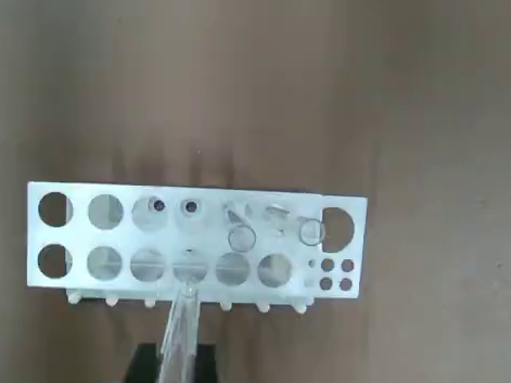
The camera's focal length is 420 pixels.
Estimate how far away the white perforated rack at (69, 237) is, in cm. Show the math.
True size ~ 22.2 cm
Edge pixels: (27, 240), (362, 255)
Size in pixels = sqrt((362 - 27)**2 + (255 - 240)**2) = 335 px
Depth = focal length * true size / size in pixels = 420 * 22.2 / 335 = 27.8 cm
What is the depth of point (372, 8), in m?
0.36
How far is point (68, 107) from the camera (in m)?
0.36
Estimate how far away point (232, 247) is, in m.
0.28
